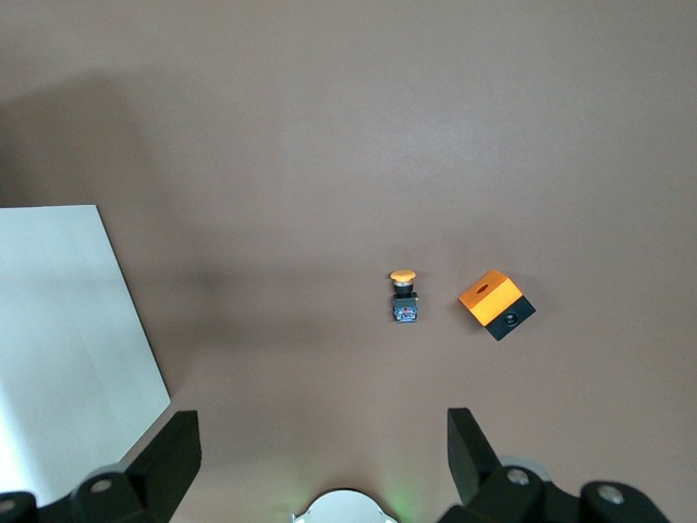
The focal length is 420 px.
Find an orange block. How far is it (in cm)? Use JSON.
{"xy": [494, 293], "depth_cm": 59.2}
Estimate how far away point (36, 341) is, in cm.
47.9
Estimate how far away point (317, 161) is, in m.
0.641
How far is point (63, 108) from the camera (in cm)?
64.0
